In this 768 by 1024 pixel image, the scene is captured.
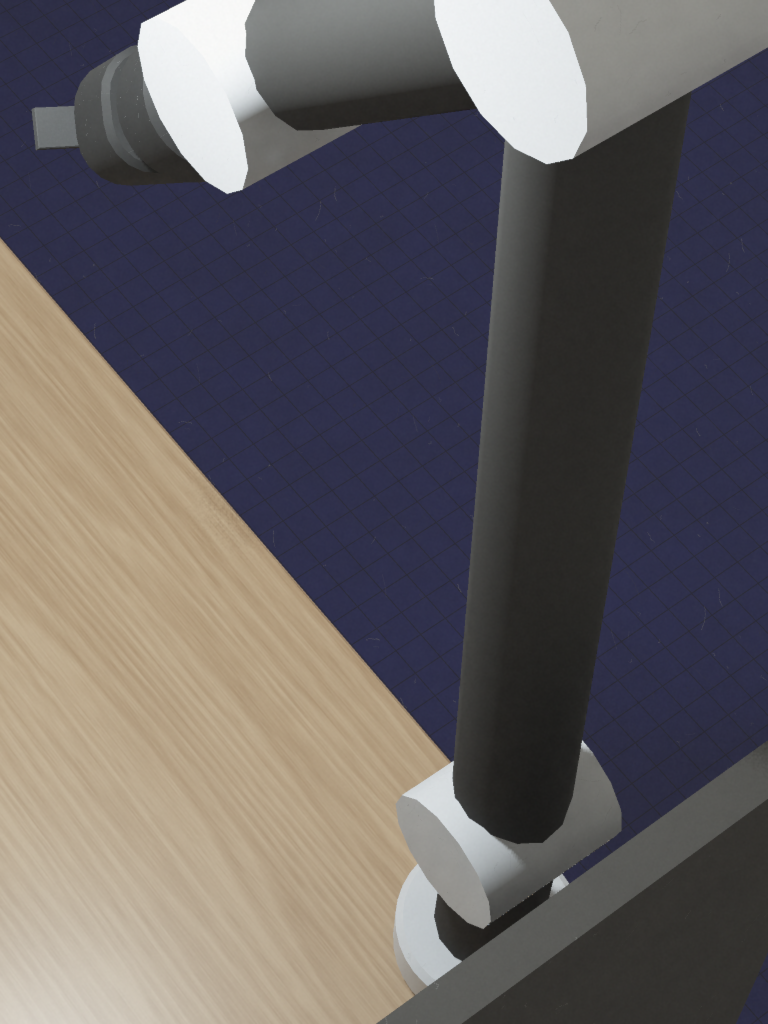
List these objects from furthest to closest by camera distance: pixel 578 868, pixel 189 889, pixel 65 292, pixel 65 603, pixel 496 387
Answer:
pixel 65 292 → pixel 578 868 → pixel 65 603 → pixel 189 889 → pixel 496 387

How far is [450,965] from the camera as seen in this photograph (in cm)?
137.1

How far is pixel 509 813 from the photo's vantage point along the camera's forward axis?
1210mm

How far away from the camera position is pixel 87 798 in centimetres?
145.4

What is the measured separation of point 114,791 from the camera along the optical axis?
1457mm

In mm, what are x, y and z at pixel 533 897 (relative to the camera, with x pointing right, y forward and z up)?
(78, 1300, -200)

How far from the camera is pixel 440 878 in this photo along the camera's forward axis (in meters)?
1.279

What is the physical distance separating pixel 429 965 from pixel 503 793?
21.3 centimetres

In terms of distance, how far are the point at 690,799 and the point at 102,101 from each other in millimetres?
407

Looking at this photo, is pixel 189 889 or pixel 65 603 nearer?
pixel 189 889

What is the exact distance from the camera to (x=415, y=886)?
4.578ft

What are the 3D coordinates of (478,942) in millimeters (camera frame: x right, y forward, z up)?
(51, 1343, -231)

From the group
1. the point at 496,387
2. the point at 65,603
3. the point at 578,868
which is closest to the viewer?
the point at 496,387

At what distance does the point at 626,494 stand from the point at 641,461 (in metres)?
0.047

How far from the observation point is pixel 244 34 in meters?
0.990

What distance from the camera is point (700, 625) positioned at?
8.555 feet

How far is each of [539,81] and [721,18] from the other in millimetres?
60

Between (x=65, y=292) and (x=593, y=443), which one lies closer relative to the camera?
(x=593, y=443)

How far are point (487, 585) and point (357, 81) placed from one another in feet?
0.800

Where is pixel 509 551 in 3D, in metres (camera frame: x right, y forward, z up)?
(0.051, 1.028, -0.016)

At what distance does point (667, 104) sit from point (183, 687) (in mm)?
752

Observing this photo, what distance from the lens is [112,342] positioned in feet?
9.080
